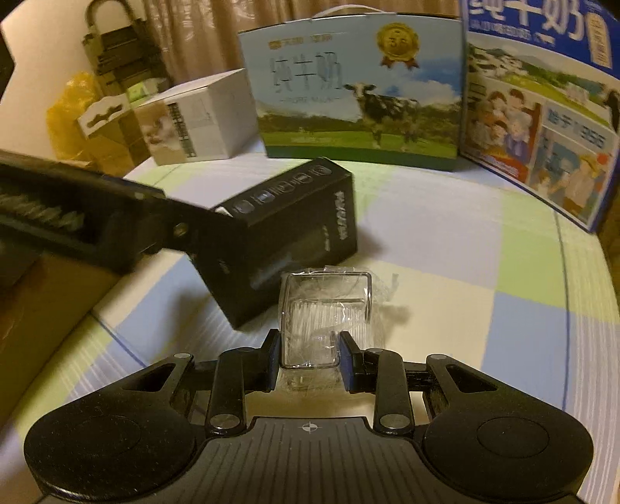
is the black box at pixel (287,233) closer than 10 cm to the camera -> no
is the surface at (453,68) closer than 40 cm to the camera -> yes
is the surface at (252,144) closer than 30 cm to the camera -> no
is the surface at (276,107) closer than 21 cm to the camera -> no
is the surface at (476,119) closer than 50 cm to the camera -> yes
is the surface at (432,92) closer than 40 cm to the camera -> yes
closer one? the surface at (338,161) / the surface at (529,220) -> surface at (529,220)
